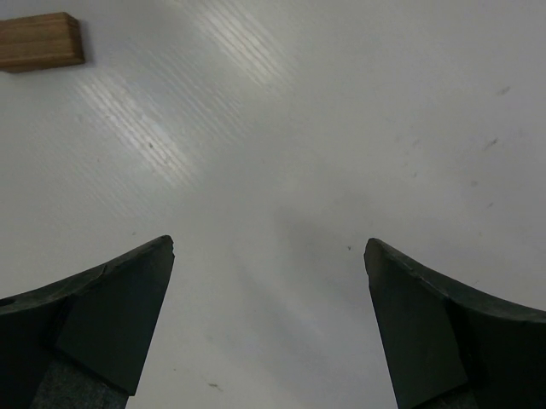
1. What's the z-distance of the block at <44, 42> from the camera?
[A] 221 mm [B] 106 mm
A
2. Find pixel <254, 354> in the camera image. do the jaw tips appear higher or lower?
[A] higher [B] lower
A
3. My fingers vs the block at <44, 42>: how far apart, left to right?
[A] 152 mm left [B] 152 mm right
A
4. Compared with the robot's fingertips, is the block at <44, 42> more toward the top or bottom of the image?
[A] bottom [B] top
B
